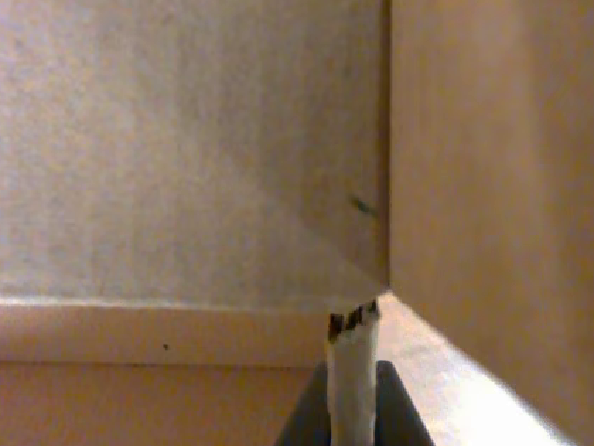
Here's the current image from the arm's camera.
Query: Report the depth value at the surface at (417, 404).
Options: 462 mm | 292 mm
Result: 292 mm
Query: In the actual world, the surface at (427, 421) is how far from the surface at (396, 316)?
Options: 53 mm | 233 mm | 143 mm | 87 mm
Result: 87 mm
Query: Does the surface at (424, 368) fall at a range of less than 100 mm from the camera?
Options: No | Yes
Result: No
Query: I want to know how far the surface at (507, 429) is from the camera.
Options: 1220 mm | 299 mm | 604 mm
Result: 299 mm
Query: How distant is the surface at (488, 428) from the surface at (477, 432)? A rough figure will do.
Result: 8 mm
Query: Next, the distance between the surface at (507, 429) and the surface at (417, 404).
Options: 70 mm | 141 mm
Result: 70 mm
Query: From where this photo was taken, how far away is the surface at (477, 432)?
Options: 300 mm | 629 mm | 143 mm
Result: 300 mm
